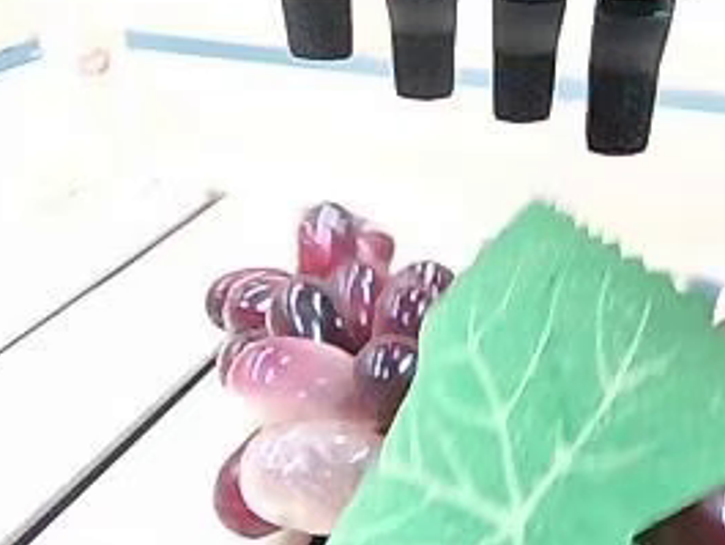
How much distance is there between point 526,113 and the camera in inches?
5.13

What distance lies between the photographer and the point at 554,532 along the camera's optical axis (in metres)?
0.097

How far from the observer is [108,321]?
1.019 ft

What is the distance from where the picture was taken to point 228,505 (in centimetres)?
20.4

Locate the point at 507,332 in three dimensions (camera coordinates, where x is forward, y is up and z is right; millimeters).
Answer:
(115, -8, 20)

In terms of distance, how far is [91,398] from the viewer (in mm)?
276

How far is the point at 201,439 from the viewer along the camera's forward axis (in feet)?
0.819

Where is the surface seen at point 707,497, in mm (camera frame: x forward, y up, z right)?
(103, -28, 43)

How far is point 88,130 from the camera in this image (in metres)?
0.381

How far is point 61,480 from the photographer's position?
24.6cm

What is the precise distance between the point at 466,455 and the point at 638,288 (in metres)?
0.033

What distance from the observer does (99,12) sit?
1.181 feet

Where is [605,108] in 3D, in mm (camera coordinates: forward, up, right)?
(131, 27, 40)
